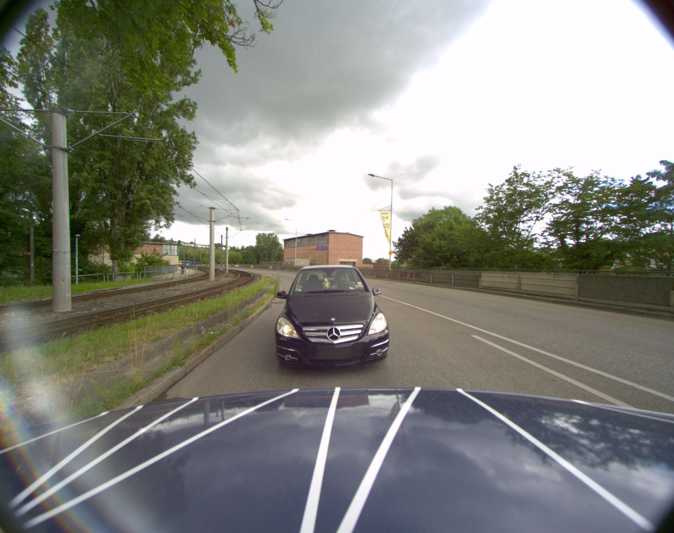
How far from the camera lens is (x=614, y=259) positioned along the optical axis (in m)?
14.1

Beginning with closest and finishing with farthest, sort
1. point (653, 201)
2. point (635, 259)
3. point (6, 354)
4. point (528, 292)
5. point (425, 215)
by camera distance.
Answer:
point (6, 354), point (528, 292), point (653, 201), point (635, 259), point (425, 215)

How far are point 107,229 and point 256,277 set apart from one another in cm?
1369

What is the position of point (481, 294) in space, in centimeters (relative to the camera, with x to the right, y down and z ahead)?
(699, 122, 1152)

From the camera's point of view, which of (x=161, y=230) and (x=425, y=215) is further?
(x=425, y=215)

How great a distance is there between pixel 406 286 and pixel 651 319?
11356 mm

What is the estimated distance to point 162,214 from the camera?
71.8 feet

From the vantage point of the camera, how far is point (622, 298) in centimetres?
695

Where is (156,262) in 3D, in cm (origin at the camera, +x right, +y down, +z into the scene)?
(-2542, -87, 3313)

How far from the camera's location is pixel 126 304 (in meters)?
10.4

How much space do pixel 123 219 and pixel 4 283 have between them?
27.0 ft

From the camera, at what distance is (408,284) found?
1796 cm

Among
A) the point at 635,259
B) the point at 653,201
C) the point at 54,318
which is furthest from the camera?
the point at 635,259

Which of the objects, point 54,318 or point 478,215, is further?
point 478,215

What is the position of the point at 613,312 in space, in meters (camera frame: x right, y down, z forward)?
(8.01, 1.25, 6.89)

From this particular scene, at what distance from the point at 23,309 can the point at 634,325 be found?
19938 mm

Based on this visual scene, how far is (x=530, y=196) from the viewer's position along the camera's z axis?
16039 millimetres

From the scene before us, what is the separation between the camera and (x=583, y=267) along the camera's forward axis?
14.0 metres

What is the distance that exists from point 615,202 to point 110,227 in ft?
120

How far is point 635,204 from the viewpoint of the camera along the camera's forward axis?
1210cm

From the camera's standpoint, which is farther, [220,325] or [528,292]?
[528,292]

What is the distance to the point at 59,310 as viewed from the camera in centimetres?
791

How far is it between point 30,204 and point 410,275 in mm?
29664
